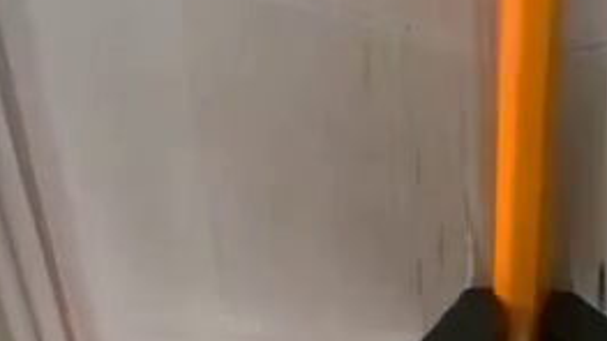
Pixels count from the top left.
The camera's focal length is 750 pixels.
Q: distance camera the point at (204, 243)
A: 99 millimeters
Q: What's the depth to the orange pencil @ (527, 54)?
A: 81 millimeters
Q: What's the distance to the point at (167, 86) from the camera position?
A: 93 millimeters
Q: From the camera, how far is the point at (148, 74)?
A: 93 millimeters
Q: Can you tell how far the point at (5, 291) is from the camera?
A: 106 millimeters
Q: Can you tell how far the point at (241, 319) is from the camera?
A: 101 millimeters
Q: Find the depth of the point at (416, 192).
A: 92 millimeters
